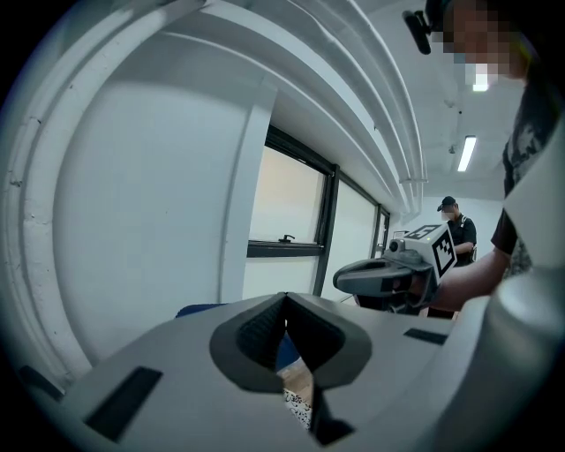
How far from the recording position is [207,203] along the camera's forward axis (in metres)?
0.436

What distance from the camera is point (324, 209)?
4.105ft

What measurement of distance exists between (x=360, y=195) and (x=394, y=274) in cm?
202.5

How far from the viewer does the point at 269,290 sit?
1009 mm

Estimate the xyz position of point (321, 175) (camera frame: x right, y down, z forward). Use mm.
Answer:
(392, -514, 1256)

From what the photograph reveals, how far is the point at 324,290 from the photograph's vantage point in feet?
4.713

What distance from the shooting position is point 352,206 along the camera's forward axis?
167.0cm

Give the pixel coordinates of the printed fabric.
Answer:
(300, 407)

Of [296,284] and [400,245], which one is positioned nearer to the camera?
[400,245]

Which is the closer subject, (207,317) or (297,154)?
(207,317)

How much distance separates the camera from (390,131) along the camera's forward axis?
2.606 feet

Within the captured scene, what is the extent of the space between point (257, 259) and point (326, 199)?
0.851 metres

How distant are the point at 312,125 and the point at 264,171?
1.557 ft

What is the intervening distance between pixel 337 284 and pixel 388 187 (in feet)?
7.541

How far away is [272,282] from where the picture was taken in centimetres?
101.9

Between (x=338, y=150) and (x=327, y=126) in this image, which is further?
(x=338, y=150)

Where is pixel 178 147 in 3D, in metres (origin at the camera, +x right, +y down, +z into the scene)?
(-0.357, -0.271, 0.350)

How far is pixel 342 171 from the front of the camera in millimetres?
1375
